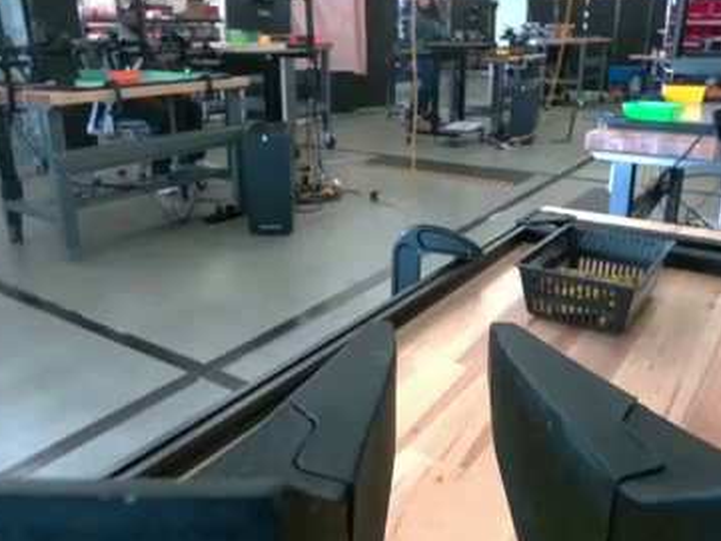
Q: How far is the spot at pixel <230, 382> from where the picture was taken?
A: 2.22 m
Q: How far is the spot at pixel <258, 18> from where the picture was taken?
A: 4.35 m
Q: How far is the spot at pixel <464, 202> from where the picture was taken?
A: 4.27 m
Q: How far is the spot at pixel <266, 506> from where the picture was taken?
A: 0.03 m
Q: How far is the spot at pixel <420, 450> from where the picture was taken?
A: 0.41 m
